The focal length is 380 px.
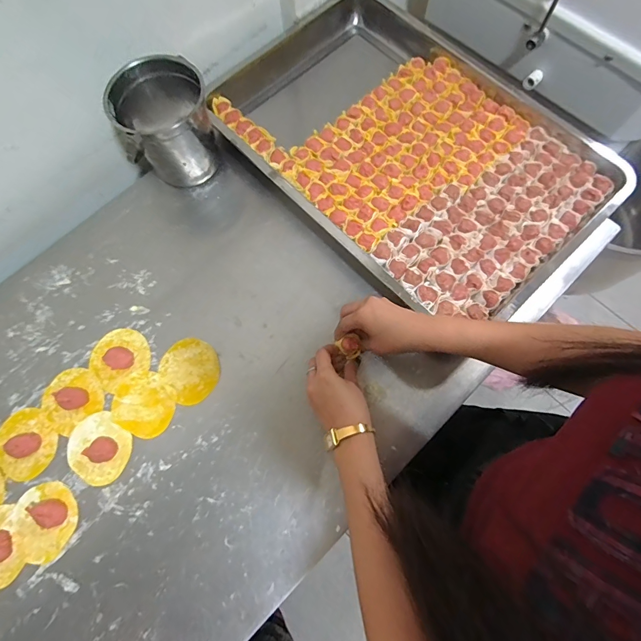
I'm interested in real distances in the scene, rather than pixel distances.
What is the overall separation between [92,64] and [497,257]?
624 mm

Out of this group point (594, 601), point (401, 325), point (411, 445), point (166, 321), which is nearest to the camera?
point (594, 601)

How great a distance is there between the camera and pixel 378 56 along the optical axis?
695mm

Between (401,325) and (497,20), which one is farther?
(497,20)

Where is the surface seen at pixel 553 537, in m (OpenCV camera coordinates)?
(0.114, 0.106, 0.186)

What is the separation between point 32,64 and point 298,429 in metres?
0.583

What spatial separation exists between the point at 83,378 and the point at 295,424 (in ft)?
1.001

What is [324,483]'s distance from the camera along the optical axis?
0.480 metres

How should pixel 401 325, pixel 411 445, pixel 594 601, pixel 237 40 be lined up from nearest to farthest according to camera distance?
pixel 594 601 < pixel 401 325 < pixel 411 445 < pixel 237 40

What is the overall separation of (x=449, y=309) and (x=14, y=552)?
2.057 ft

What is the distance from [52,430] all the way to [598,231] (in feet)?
2.693

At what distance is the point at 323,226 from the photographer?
54.0cm

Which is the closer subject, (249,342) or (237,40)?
(249,342)

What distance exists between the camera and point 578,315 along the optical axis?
1.388 m

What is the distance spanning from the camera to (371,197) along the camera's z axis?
0.568 m

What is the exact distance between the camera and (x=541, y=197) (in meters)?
0.558

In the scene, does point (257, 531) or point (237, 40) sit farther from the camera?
point (237, 40)

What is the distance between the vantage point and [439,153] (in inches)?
23.13

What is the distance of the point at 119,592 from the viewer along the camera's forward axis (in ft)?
1.469

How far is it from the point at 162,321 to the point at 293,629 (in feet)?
3.532

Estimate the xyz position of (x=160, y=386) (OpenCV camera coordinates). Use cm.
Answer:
(-22.0, 9.1, 52.0)

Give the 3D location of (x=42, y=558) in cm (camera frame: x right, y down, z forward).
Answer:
(-34.1, 29.1, 46.3)

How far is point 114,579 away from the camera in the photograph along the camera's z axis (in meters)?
0.453
